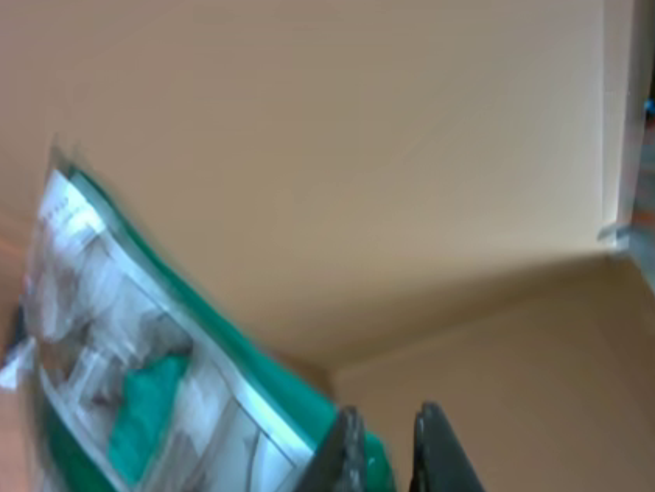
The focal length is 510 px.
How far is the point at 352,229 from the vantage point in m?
0.785

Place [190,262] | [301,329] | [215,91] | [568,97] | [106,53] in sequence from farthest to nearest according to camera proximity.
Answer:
[301,329] → [190,262] → [568,97] → [215,91] → [106,53]

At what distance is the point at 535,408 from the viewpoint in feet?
3.125

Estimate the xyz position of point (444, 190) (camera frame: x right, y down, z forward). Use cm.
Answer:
(17.4, -8.2, 73.6)

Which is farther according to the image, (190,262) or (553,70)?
(190,262)

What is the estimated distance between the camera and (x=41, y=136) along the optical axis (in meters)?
0.570

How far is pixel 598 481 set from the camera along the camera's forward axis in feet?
2.751

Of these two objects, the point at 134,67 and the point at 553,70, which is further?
the point at 553,70

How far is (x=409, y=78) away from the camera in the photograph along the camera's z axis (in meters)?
0.557

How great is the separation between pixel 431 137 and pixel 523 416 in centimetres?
63.2

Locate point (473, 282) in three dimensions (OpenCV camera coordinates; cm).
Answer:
(29.8, 7.4, 99.8)

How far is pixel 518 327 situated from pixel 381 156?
583mm

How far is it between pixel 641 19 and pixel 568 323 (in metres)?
0.633

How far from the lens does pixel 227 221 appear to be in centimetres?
73.0

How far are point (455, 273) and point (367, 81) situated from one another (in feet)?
1.637

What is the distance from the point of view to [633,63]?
57.4 centimetres

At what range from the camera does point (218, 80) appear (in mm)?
534

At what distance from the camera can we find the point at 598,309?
958 mm

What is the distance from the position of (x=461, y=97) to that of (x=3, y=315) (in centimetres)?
58.4

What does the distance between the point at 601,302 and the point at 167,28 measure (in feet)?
2.958

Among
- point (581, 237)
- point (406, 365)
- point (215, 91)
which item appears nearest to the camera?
point (215, 91)

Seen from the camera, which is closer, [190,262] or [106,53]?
[106,53]

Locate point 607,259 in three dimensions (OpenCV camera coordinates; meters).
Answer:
(0.586, 0.027, 0.989)
